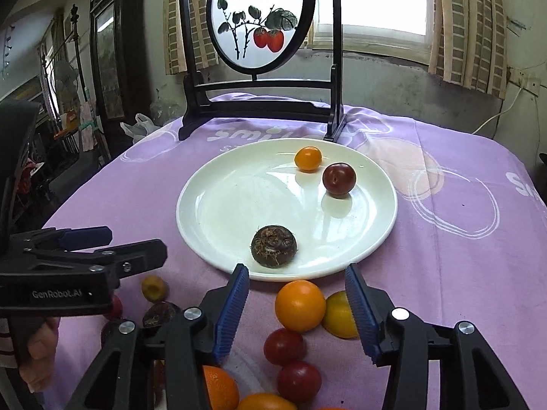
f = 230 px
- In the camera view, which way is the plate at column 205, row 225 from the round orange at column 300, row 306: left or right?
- Left.
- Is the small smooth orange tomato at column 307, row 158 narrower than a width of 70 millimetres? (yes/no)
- Yes.
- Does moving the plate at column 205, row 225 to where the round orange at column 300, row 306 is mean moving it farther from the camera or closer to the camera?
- Closer.
